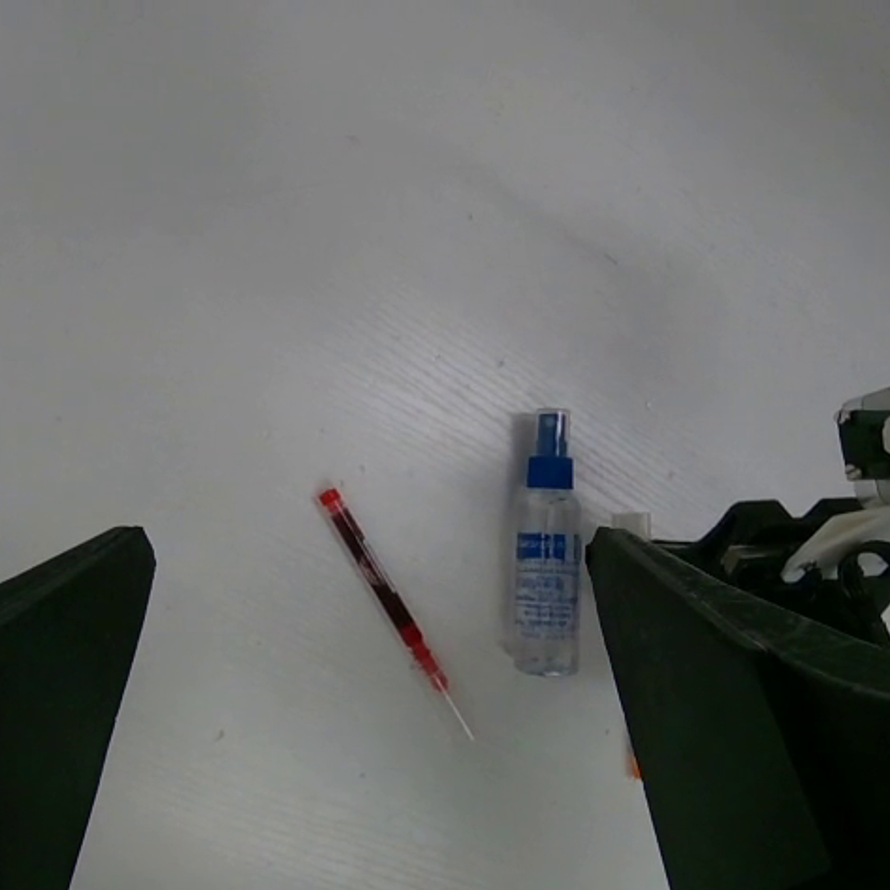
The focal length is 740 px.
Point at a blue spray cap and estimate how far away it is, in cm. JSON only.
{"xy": [550, 469], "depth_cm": 36.0}
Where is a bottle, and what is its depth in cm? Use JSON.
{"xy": [550, 512], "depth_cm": 36.1}
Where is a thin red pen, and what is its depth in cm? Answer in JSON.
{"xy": [332, 503], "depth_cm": 34.8}
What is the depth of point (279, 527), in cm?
34.5
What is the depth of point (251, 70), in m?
0.347
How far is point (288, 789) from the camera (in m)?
0.343
